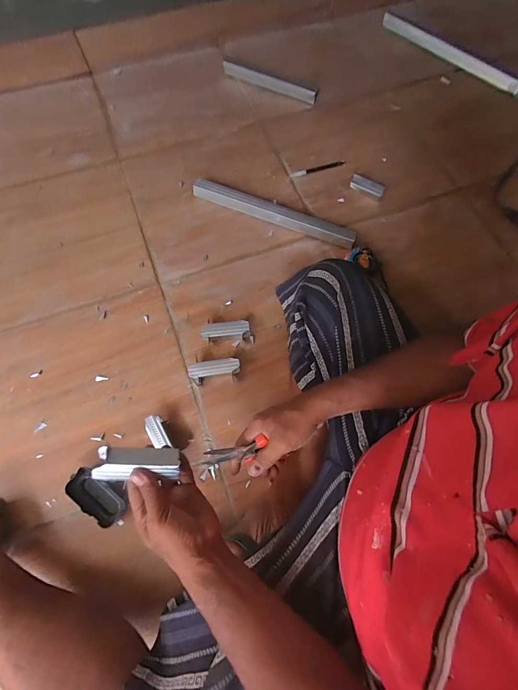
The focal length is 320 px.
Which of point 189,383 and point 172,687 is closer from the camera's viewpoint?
point 172,687

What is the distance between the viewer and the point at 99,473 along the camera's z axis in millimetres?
400

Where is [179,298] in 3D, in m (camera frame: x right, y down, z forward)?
(-0.175, -0.102, 0.707)

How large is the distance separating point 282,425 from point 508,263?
2.356ft

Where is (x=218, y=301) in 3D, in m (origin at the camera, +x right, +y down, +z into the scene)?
(-0.090, -0.095, 0.704)

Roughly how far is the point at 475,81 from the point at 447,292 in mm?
782

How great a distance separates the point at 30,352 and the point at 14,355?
0.102ft

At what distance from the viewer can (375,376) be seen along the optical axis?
17.18 inches

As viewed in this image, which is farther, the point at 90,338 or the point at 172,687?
the point at 90,338

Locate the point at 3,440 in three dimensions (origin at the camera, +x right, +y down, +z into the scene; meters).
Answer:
(-0.476, 0.178, 0.596)

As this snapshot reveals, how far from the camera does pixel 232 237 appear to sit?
2.517 ft

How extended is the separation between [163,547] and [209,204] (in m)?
0.720

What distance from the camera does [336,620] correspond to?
37.7 centimetres

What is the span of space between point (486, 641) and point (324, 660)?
0.716 feet

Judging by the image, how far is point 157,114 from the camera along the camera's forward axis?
87.2cm

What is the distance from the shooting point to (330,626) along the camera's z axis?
1.225ft

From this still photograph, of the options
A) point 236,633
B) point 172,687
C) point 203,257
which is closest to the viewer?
point 236,633

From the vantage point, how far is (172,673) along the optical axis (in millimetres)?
397

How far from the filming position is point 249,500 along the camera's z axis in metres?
0.582

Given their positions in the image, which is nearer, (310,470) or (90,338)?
(310,470)

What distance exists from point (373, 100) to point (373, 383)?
2.790 ft

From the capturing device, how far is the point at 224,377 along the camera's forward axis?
64.0 cm

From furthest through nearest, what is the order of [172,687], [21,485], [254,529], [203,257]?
[203,257] → [21,485] → [254,529] → [172,687]
